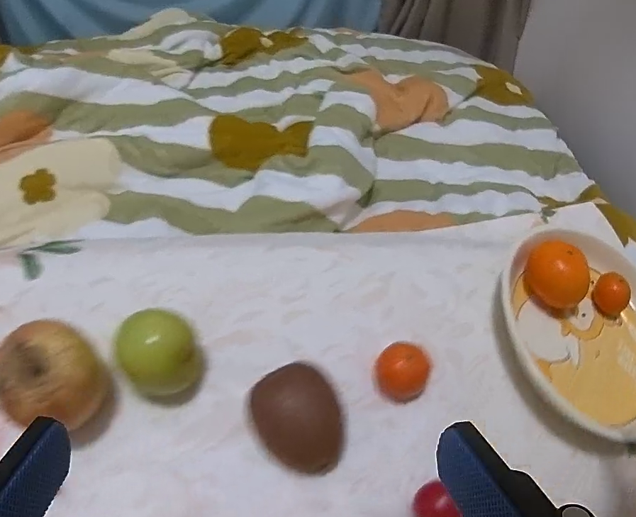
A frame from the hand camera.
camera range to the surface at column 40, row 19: 111.9 cm
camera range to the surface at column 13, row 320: 27.8 cm
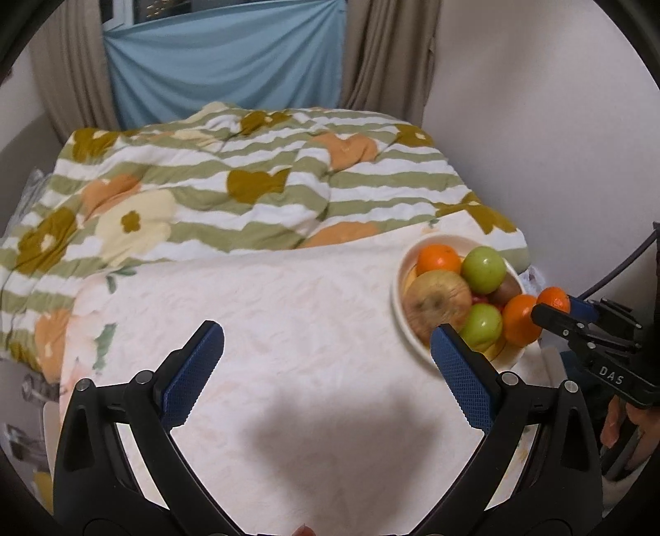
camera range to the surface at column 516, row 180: 68.7 cm
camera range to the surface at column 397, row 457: 17.9 cm
